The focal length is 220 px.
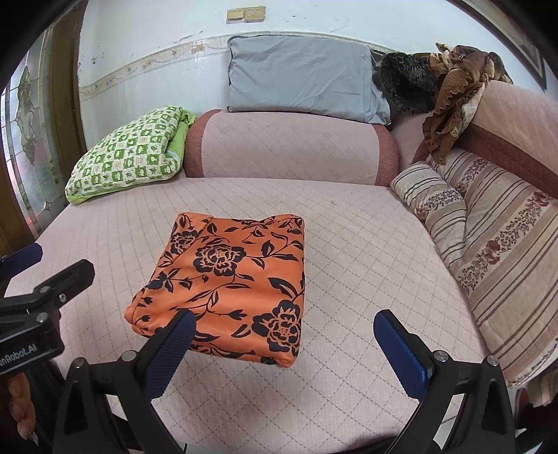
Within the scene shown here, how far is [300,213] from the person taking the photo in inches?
20.94

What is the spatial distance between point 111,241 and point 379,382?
0.616 m

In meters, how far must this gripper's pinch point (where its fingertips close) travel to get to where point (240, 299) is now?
0.154

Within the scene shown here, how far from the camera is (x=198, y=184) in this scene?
64.3 centimetres

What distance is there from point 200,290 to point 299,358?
0.535ft

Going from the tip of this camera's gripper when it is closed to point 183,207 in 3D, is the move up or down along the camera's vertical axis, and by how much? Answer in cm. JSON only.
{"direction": "up", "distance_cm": 13.9}

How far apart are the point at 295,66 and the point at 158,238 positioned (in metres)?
0.764

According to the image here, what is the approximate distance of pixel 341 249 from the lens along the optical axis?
43.8cm

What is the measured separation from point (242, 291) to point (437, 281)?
0.402 meters

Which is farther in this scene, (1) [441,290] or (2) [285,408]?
(1) [441,290]

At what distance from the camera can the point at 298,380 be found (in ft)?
0.786

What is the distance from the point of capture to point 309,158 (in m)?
0.689

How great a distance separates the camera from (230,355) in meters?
0.238

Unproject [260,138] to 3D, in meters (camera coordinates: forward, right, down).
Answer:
(0.673, -0.076, -0.365)

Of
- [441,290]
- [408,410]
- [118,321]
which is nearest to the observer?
[408,410]

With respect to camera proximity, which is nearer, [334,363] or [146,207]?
[334,363]

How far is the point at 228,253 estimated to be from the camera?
332 millimetres

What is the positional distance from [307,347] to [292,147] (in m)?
0.620

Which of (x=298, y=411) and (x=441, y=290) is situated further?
(x=441, y=290)

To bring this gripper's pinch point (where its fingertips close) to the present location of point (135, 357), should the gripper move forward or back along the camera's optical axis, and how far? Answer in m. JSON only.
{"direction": "back", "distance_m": 0.069}

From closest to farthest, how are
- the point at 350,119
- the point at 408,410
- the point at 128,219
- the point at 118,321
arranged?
the point at 408,410 → the point at 118,321 → the point at 128,219 → the point at 350,119

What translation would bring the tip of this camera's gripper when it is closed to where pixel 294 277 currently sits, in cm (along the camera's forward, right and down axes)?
(18.1, 1.6, 0.9)

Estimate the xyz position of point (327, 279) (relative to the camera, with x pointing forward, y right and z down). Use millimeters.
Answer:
(377, 80, 59)

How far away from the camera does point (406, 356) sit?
69mm

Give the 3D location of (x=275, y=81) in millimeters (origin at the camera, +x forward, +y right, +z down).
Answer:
(644, -26, -620)

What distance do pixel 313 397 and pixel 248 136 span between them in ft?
2.434

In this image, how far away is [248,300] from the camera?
270mm
